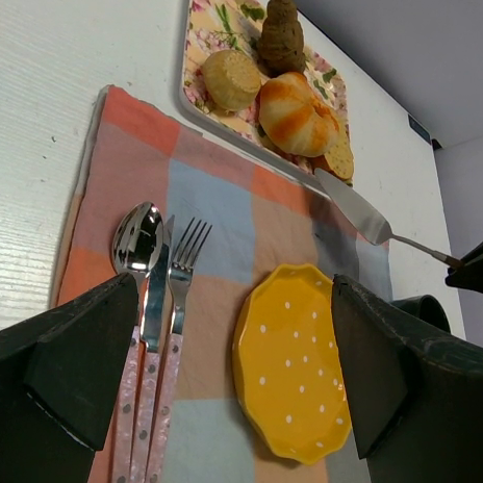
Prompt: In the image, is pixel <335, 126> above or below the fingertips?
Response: Above.

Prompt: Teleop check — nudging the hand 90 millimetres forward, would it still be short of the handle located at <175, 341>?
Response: No.

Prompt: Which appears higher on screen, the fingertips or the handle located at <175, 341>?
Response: The fingertips.

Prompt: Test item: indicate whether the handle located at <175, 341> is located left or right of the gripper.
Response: Left.

